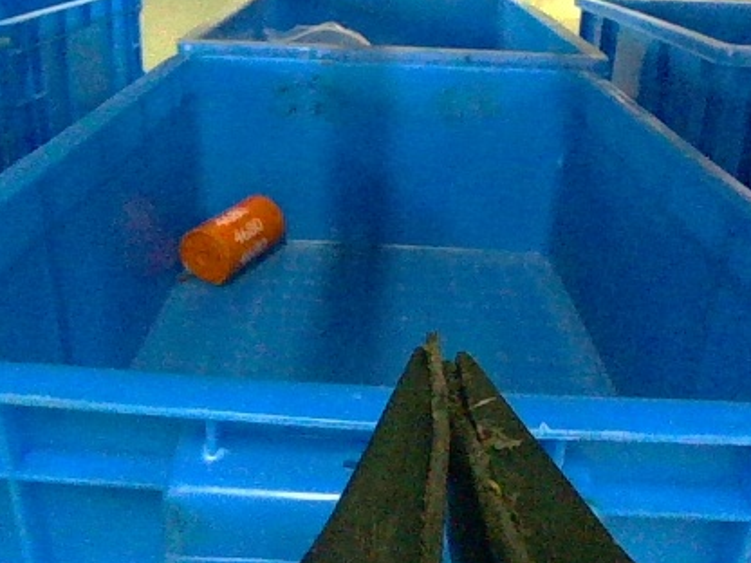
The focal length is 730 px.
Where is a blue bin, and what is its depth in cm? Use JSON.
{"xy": [20, 385], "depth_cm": 17.4}
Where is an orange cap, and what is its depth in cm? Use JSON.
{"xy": [224, 244], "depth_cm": 53.4}
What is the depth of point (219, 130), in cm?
57.9
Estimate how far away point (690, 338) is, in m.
0.341
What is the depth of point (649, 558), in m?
0.196
